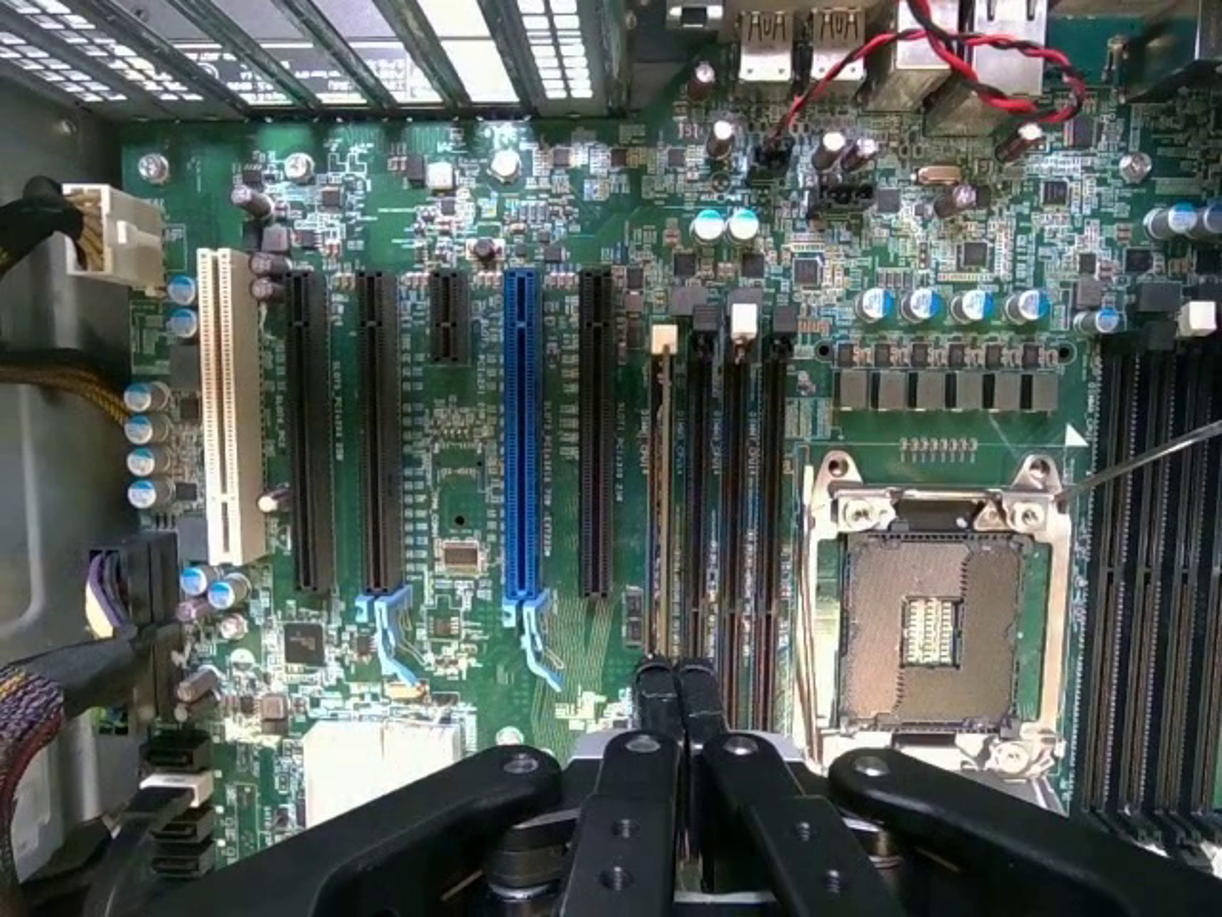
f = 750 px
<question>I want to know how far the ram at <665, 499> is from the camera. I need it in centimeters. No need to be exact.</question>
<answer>That's 21 cm.</answer>
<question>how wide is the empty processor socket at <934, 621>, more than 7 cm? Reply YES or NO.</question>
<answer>NO</answer>
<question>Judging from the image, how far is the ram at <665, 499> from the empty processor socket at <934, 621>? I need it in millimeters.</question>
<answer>Somewhere around 85 mm.</answer>
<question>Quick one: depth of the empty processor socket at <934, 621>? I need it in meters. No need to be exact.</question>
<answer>Close to 0.21 m.</answer>
